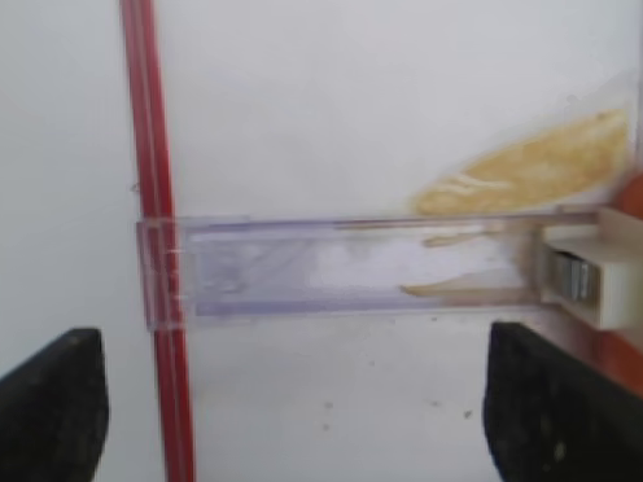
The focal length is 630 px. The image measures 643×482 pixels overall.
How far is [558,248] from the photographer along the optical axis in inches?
8.03

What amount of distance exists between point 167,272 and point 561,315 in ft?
0.455

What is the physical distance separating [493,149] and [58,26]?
0.480 feet

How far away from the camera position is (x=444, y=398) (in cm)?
23.5

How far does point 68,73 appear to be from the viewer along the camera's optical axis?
0.658ft

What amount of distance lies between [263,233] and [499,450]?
0.390 ft

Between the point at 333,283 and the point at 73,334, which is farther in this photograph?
the point at 333,283

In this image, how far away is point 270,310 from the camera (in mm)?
223

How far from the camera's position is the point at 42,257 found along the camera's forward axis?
0.703 ft

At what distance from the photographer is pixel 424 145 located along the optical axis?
0.213 metres

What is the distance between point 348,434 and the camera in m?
0.236

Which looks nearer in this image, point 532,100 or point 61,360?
point 61,360

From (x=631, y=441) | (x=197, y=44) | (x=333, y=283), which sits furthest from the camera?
(x=333, y=283)

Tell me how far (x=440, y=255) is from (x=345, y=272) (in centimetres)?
3.3

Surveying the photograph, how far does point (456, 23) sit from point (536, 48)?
27 mm

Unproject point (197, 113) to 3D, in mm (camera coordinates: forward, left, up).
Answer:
(206, 41, 42)

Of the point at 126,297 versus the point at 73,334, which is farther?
the point at 126,297

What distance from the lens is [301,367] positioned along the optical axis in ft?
0.752

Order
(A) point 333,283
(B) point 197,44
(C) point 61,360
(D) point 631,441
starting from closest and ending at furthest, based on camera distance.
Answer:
(D) point 631,441, (C) point 61,360, (B) point 197,44, (A) point 333,283

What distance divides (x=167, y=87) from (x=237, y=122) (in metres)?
0.025

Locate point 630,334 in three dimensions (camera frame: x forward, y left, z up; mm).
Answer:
(184, -86, -26)

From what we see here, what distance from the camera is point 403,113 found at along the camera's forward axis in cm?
21.0

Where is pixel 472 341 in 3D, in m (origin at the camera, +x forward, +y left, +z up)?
(0.230, -0.053, -0.036)
